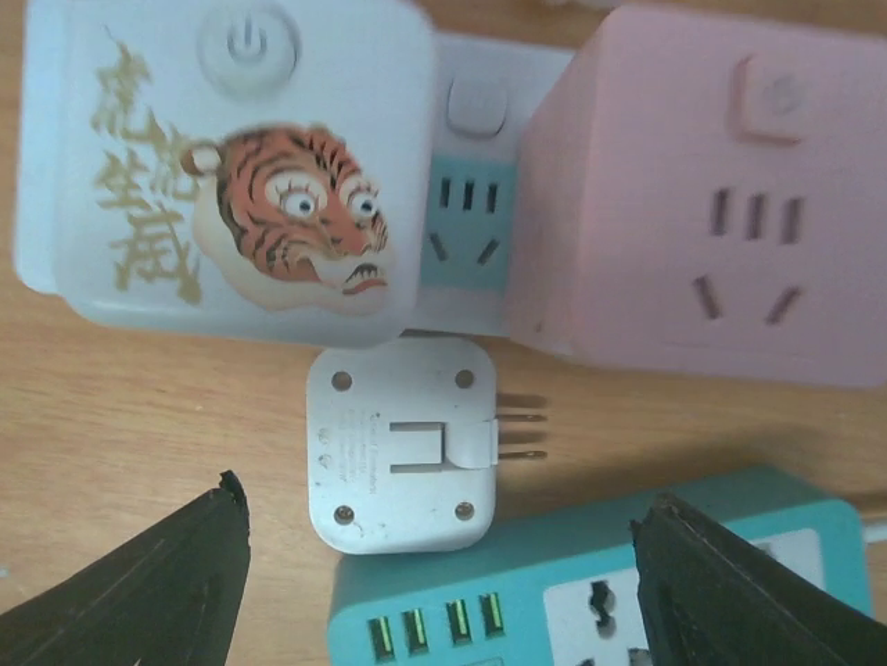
Starting at the plug near <402, 465> in the picture, which direction, right or left, leads horizontally to the tiger-printed cube near <222, 167>? Answer: Left
If the pink cube near <706, 196> is the target, is a leftward correction in the camera view the wrong move? Answer: Yes
To place a cup beside the plug near <402, 465> on the side away from the tiger-printed cube near <222, 167>, should it go right or left of the plug near <402, 465> in the image? Answer: Right
Looking at a transparency of this image from its reverse side, is the teal power strip near <596, 597> to the left or right? Answer: Left
Consider two claims. First: the pink cube near <706, 196> is farther from the lens than the plug near <402, 465>. Second: the plug near <402, 465> is farther from the lens than the pink cube near <706, 196>. Which one is wrong, the first claim or the second claim? Answer: The first claim
Which of the empty socket near <464, 222> or the pink cube near <706, 196> could be slid left, as the camera sees it, without getting any closer to the other? Answer: The empty socket
